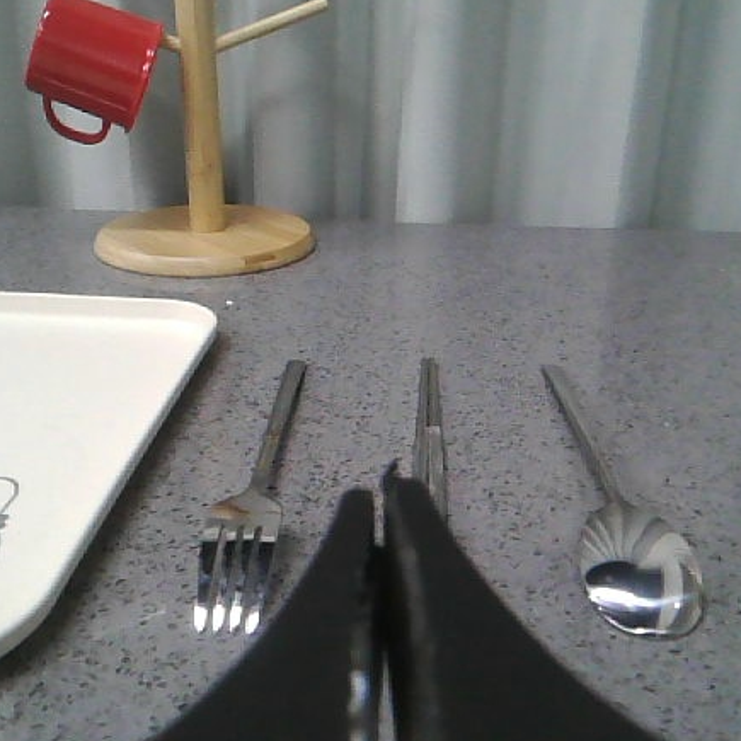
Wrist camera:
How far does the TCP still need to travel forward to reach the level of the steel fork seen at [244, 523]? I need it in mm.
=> Around 126 millimeters
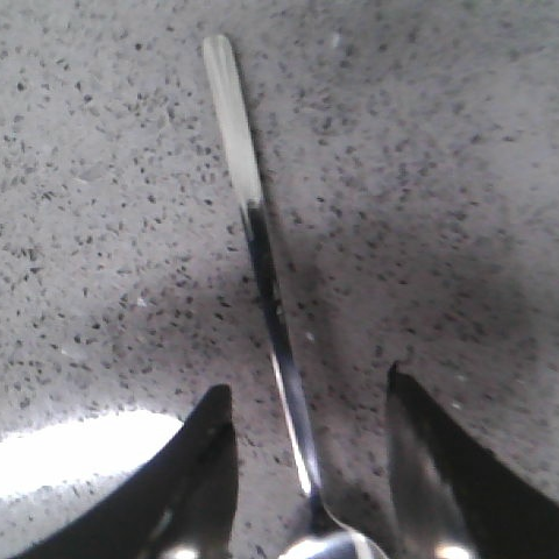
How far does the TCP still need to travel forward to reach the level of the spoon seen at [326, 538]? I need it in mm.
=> Around 35 millimeters
